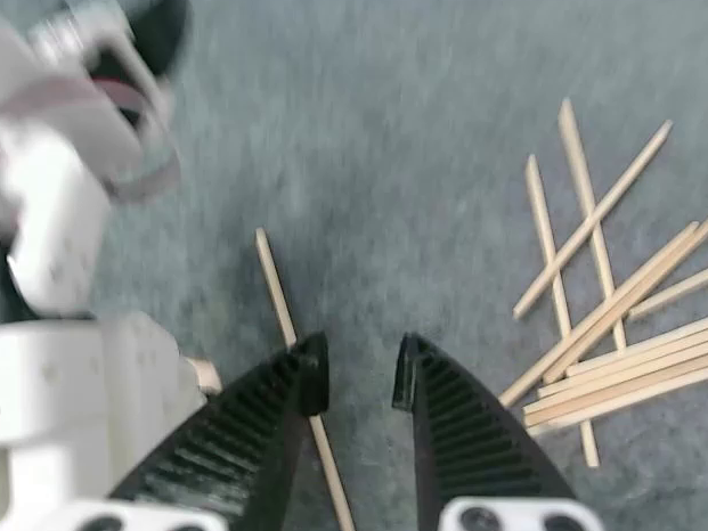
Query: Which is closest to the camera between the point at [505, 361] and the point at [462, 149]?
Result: That's the point at [505, 361].
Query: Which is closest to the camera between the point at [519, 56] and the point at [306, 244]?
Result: That's the point at [306, 244].
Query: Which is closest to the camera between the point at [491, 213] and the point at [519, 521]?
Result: That's the point at [519, 521].
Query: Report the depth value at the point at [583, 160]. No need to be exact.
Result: The point at [583, 160] sits about 13 inches away.
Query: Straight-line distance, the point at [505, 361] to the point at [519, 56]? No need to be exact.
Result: That's roughly 9 inches.
